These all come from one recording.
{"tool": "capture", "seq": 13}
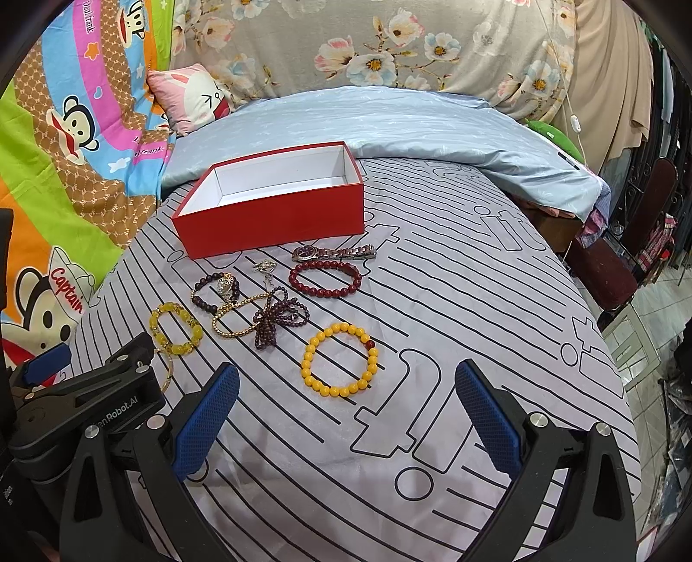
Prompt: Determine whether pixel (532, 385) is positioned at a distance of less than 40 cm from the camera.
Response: Yes.

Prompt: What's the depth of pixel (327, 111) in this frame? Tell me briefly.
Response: Approximately 71.2 cm.

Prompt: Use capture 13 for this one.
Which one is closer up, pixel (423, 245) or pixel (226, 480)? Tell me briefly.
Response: The nearer one is pixel (226, 480).

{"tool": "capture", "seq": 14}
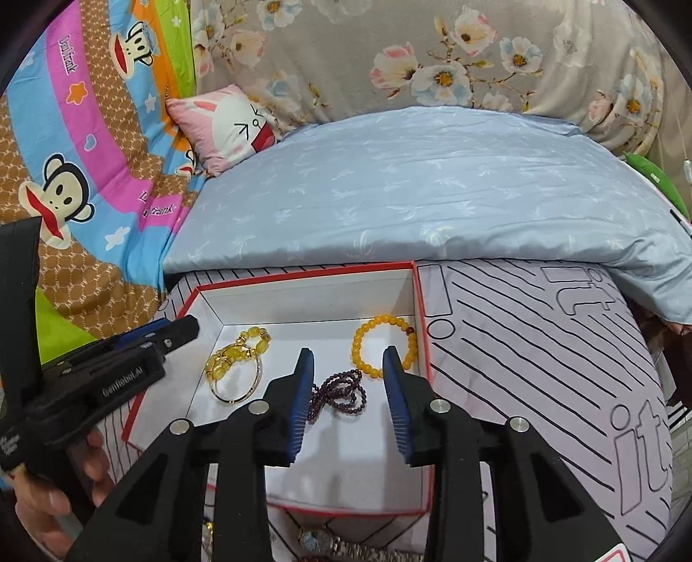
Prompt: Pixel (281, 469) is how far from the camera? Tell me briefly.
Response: 16.9 cm from the camera.

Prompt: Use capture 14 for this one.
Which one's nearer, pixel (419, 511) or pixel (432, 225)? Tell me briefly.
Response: Pixel (419, 511) is nearer the lens.

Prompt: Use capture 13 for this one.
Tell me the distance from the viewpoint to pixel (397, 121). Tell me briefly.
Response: Maybe 61.3 cm.

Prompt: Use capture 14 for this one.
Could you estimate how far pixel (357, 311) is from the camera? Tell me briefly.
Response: Approximately 25.9 cm.

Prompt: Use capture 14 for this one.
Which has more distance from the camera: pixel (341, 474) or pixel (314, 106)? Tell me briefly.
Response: I think pixel (314, 106).

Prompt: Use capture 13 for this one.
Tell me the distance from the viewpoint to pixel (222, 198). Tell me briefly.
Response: The depth is 41.8 cm.

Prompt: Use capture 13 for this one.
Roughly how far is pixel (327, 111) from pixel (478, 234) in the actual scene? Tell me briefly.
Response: About 67.9 cm apart.

